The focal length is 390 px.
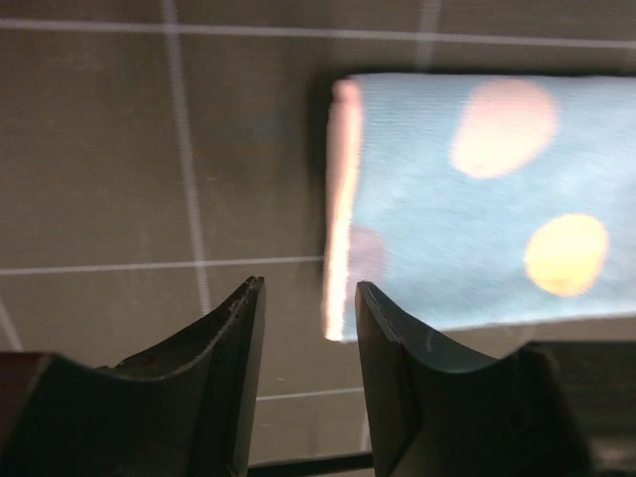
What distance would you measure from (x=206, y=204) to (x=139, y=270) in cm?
5.2

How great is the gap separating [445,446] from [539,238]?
0.616 ft

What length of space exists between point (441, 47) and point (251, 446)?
281 millimetres

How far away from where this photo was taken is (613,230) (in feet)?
0.71

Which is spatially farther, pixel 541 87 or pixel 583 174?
pixel 583 174

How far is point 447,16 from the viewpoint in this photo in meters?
0.16

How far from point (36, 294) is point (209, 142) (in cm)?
12.3

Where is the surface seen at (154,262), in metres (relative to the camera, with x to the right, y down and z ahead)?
(-0.084, 0.011, 0.199)

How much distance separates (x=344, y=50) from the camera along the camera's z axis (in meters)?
0.16

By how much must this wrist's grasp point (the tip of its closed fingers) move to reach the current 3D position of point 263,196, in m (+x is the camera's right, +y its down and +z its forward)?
(-0.023, -0.040, 0.040)

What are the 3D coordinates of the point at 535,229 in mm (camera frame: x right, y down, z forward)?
(117, -6, 209)

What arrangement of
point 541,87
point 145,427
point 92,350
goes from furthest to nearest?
1. point 92,350
2. point 541,87
3. point 145,427

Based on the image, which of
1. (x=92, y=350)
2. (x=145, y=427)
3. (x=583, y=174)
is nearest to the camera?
(x=145, y=427)

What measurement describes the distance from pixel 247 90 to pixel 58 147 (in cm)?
8.5

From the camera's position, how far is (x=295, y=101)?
0.558ft

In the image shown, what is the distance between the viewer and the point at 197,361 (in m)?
0.07

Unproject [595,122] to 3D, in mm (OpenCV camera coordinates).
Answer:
(132, -56, 184)

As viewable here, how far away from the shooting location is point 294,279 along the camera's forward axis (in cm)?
21.6

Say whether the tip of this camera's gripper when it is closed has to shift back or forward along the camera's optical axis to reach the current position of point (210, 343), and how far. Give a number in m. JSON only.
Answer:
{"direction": "back", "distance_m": 0.065}

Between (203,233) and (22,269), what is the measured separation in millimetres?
91

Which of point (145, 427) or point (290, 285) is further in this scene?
point (290, 285)

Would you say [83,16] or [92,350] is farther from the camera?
[92,350]

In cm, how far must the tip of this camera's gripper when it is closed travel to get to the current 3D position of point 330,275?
5.3

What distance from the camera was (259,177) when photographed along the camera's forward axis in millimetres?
185

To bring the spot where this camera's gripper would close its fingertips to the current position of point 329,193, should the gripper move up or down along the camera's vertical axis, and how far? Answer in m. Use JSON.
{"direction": "up", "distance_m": 0.041}

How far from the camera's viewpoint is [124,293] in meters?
0.21

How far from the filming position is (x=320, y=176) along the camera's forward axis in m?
0.19
